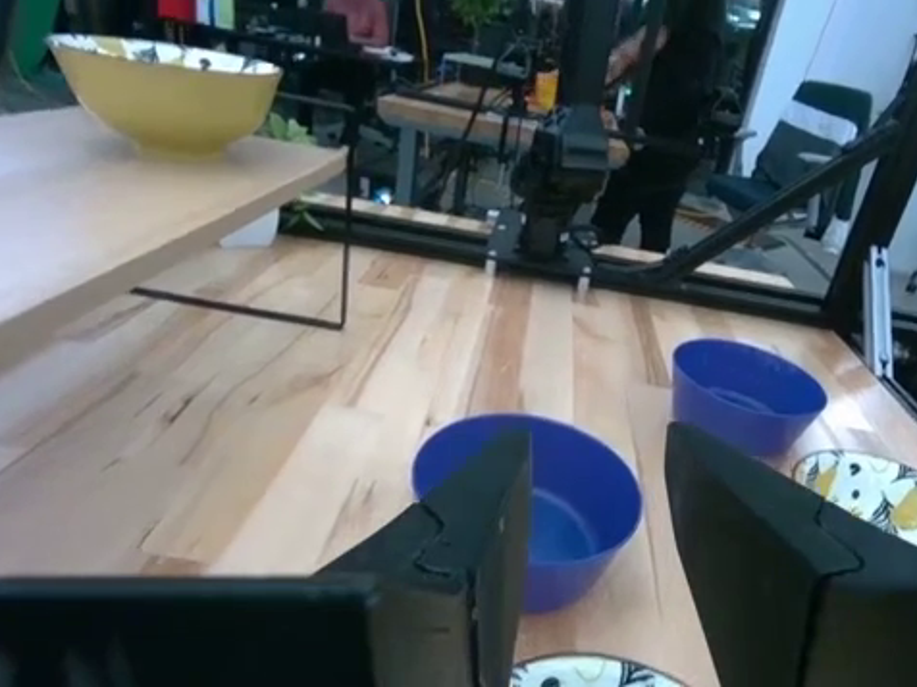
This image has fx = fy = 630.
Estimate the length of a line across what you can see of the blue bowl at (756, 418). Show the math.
Real size ≈ 12.1 cm
Edges: (673, 363), (808, 426)
Size in pixels = √((808 - 673)² + (426 - 363)²) = 149 px
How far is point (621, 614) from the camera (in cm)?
32.0
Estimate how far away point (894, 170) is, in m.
0.68
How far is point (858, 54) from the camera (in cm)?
347.4
